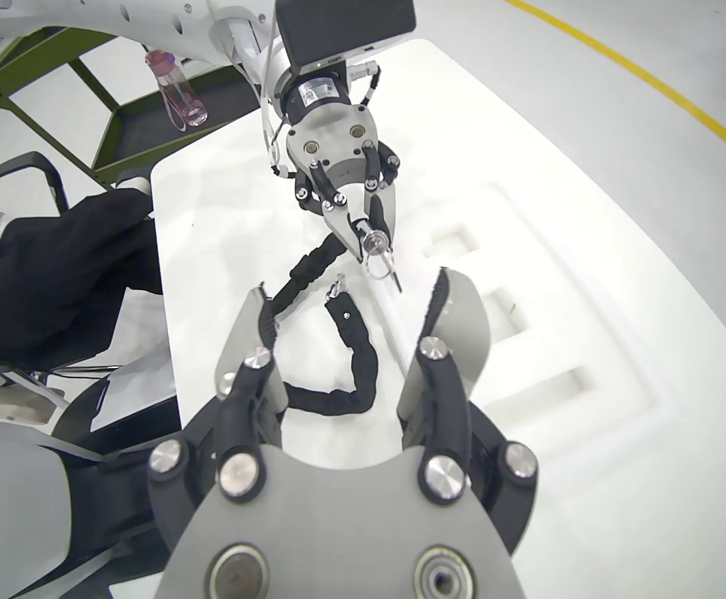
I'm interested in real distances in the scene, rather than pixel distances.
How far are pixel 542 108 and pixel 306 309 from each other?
4.884 feet

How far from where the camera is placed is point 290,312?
34.4 centimetres

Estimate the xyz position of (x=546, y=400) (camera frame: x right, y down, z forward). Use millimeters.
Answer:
(174, 99, 237)

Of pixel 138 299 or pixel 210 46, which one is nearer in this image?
pixel 210 46

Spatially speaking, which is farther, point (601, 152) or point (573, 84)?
point (573, 84)

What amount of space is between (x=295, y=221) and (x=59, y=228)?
0.425 m

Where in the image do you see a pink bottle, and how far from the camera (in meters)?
(174, 90), 0.762 meters

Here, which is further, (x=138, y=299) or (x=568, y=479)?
(x=138, y=299)

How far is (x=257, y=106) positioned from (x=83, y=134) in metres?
1.811

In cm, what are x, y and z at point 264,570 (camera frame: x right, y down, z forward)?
(-1.6, 4.8, 4.4)

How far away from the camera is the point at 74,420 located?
0.592m

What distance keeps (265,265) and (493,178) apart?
13.02 inches

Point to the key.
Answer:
[393, 275]

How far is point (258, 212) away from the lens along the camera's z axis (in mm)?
414

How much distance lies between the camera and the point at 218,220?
1.388ft

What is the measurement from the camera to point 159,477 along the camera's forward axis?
6.2 cm

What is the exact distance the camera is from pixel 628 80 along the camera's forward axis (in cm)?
114.1

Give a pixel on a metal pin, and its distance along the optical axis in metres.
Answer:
[340, 285], 0.343 metres

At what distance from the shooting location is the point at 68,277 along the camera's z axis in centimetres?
42.9

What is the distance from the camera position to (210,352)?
1.137 feet
